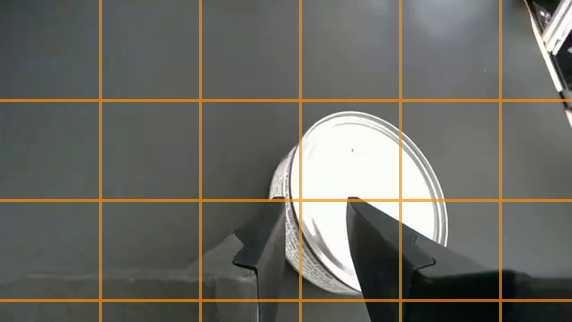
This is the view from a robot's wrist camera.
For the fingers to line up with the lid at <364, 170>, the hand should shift 26 millimeters to the right.
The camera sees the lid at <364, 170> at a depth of 139 millimeters.
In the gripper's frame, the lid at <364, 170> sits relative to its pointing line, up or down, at 5 millimeters up.
